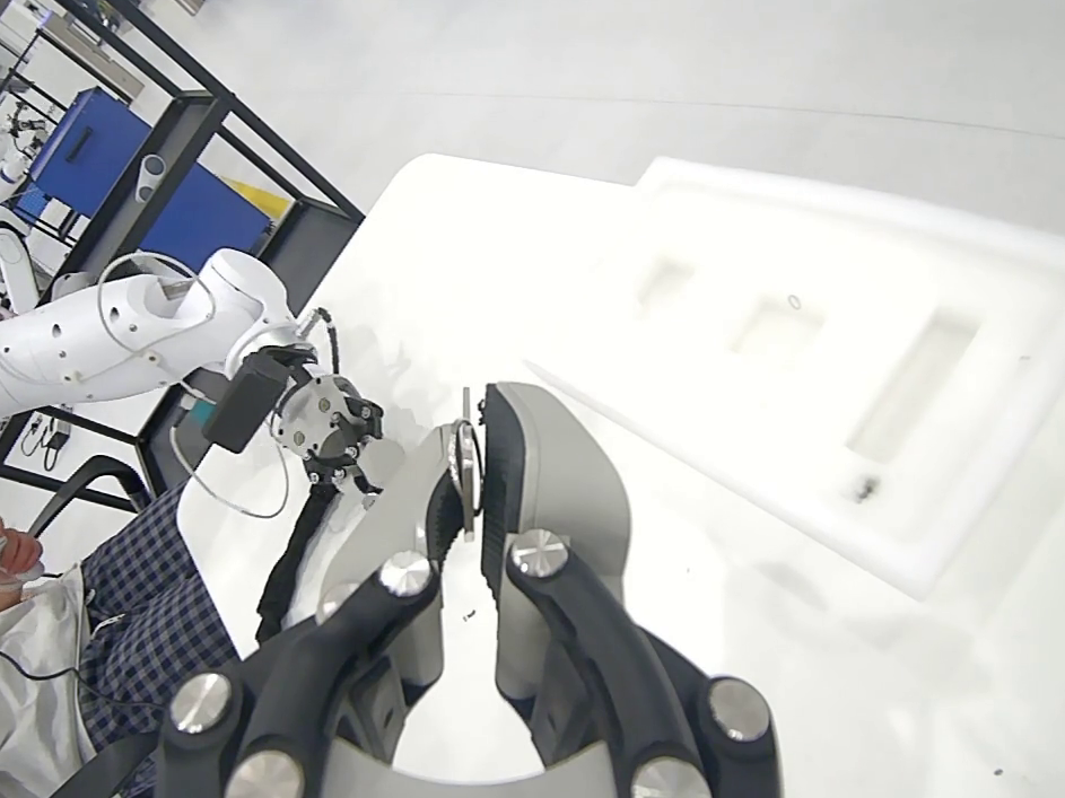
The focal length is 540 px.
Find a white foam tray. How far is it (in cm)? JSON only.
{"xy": [914, 300], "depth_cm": 30.3}
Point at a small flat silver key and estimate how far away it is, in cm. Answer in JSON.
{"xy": [463, 462], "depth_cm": 11.3}
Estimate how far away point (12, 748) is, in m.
0.660
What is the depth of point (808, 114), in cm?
108.7
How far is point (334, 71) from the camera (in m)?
2.563
